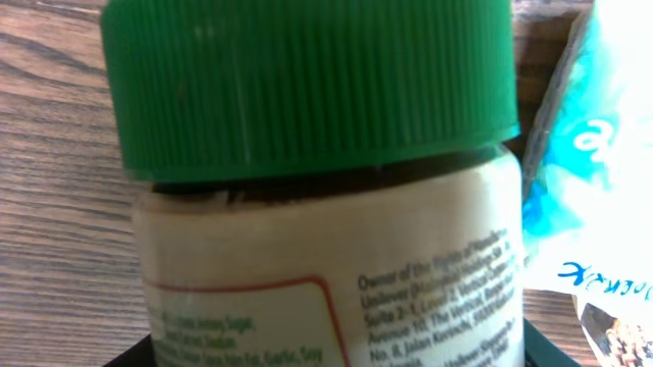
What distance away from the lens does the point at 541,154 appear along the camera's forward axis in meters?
0.088

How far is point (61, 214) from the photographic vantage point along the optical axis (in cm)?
10.4

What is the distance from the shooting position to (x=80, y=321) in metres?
0.118

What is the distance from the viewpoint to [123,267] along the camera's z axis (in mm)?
111

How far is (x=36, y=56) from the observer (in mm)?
89

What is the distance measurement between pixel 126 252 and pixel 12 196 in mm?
37

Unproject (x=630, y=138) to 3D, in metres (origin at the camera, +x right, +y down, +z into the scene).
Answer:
(0.072, -0.011, 0.078)

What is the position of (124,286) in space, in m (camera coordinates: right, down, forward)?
(-0.070, 0.036, 0.114)

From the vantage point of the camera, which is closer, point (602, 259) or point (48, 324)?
point (602, 259)

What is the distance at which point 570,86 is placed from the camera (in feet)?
0.267

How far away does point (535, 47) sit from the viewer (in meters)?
0.095

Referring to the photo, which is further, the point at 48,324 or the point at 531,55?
the point at 48,324

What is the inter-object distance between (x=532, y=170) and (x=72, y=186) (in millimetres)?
136

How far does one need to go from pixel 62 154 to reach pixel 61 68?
2.5 cm

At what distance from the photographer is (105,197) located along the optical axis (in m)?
0.103

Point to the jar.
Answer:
(327, 254)
